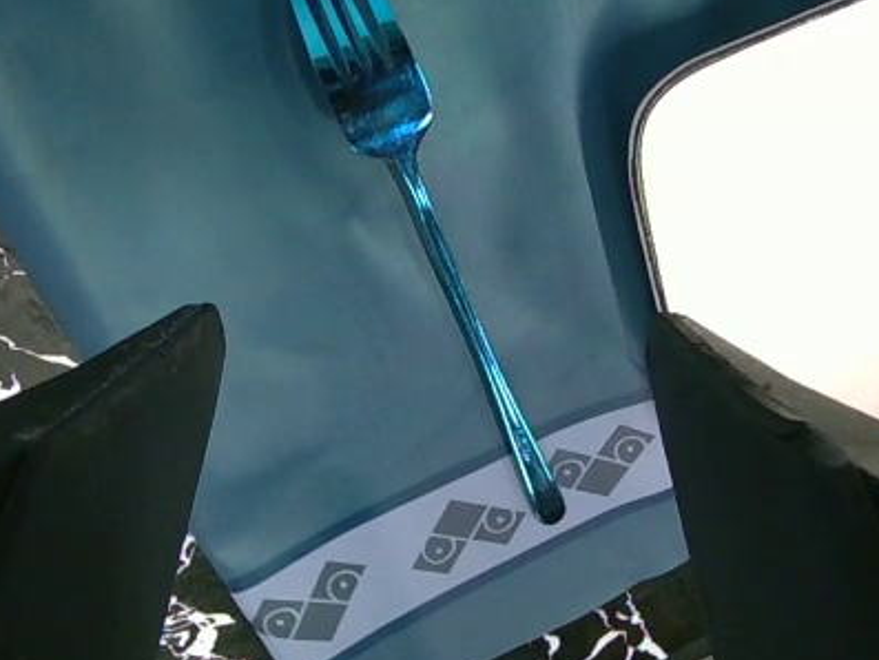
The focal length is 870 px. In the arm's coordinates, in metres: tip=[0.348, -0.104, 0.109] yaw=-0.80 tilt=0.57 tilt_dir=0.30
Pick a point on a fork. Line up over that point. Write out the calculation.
Fork: pixel (362, 58)
Where the gripper would land: (338, 170)
Gap right in the picture ≈ 0.004 m
Gap up in the picture ≈ 0.033 m
Picture right, in the arm's axes = (cos(yaw), sin(yaw)) = (cos(-0.80), sin(-0.80)) = (0.697, -0.717)
Picture up, in the arm's axes = (-sin(yaw), cos(yaw)) = (0.717, 0.697)
Move = gap right × picture right + gap up × picture up = 0.004 × (0.697, -0.717) + 0.033 × (0.717, 0.697) = (0.026, 0.020) m
Target = tip + move = (0.348, -0.104) + (0.026, 0.020) = (0.374, -0.084) m
Length of the move = √(0.026² + 0.020²) = 0.033 m
Lined up before moving (within 0.02 m)? 0.033 ≥ 0.02, so no
